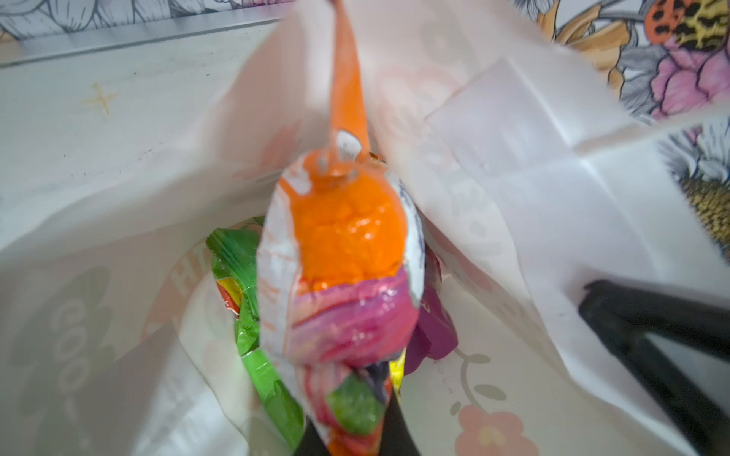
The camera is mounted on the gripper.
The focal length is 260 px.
Let me know the depth of the point at (x=478, y=119). Answer in meters.
The point at (x=478, y=119) sits about 0.082 m away.

Compare the depth of the point at (x=630, y=216) and the point at (x=457, y=385). Which is farther?
the point at (x=457, y=385)

How far does the camera sit from the point at (x=578, y=306)? Answer in meters.
Around 0.096 m.

the depth at the point at (x=555, y=147)? Answer in meters.
Looks like 0.071 m.

